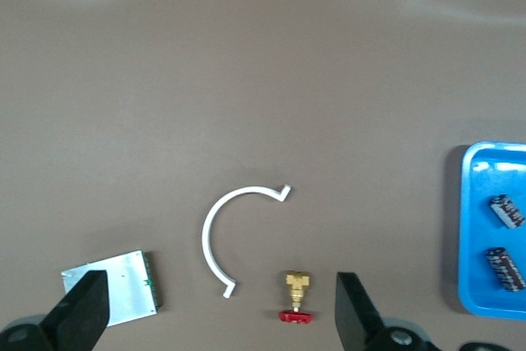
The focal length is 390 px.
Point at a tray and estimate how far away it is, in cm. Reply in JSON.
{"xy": [482, 233], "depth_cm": 60.8}
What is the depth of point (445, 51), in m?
0.64
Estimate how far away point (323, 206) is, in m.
0.62
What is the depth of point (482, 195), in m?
0.61
